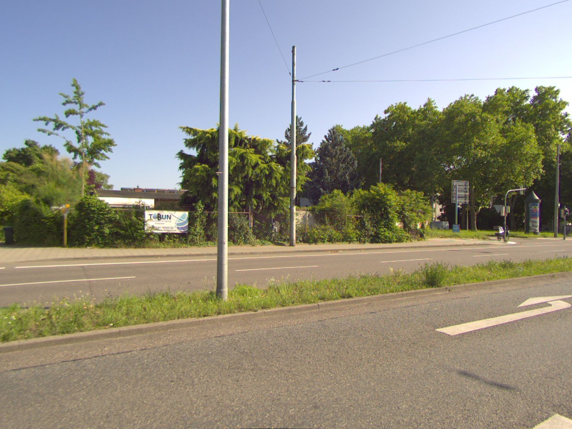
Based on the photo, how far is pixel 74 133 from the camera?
28134 millimetres

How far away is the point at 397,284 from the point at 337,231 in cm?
1704

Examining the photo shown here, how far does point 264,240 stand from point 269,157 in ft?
15.3

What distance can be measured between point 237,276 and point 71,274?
434cm

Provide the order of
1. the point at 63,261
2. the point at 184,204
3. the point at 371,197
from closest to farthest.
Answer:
the point at 63,261, the point at 184,204, the point at 371,197

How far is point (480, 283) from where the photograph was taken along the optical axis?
8.29m

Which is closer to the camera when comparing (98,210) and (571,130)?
(98,210)

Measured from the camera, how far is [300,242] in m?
20.6

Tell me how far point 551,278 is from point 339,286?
646 cm

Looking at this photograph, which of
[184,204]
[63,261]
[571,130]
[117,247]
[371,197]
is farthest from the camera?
[571,130]

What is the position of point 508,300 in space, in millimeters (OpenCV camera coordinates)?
(4210, 1574, 6797)

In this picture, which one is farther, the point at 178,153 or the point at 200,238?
the point at 178,153

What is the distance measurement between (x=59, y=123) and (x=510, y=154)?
166ft

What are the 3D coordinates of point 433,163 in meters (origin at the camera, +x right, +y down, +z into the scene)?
(19.93, -6.59, 48.45)

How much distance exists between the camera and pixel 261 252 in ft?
56.3

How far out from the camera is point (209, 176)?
17487mm

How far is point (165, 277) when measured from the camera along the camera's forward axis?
8821mm

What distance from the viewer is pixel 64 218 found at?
54.3 ft

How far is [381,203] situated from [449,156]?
2964cm

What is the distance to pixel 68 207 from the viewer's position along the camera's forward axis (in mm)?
16543

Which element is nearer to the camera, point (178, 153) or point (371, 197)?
point (178, 153)

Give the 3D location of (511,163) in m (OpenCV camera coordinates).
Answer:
(29.36, -6.36, 47.06)

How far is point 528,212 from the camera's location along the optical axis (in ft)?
146
